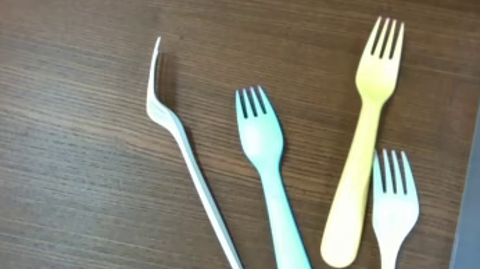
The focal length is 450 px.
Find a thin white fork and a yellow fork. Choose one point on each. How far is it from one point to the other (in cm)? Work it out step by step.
Thin white fork: pixel (396, 200), depth: about 26.5 cm
Yellow fork: pixel (380, 61), depth: about 28.7 cm
Gap across the image: about 8.8 cm
Depth gap = 28.7 - 26.5 = 2.2 cm
Total distance = sqrt(gap across the image^2 + depth gap^2) = sqrt(8.8^2 + 2.2^2) = 9.1 cm
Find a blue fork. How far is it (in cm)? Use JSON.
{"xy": [257, 118], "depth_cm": 27.6}
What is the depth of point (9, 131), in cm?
28.9
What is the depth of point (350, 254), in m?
0.27
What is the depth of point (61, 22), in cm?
30.1
